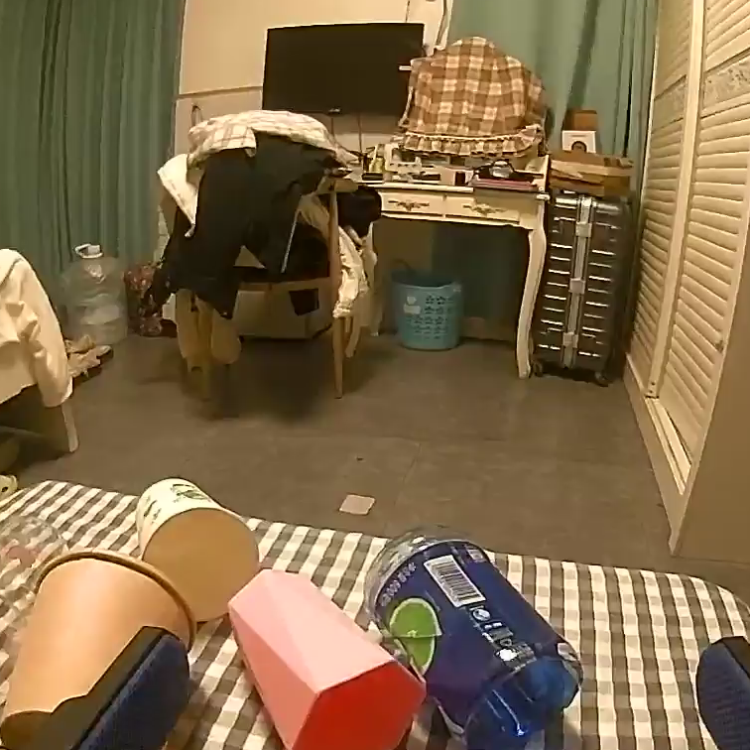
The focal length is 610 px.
Query: Kindly provide the distance between the blue plastic bottle at x=486, y=647 and the pink faceted cup at x=327, y=672. [m] Reply in plain English.
Result: From the blue plastic bottle at x=486, y=647 to the pink faceted cup at x=327, y=672 it is 0.066 m.
Query: Any idea how wide the blue plastic bottle at x=486, y=647 is? [m] Reply in plain English.
Result: The real width of the blue plastic bottle at x=486, y=647 is roughly 0.060 m.
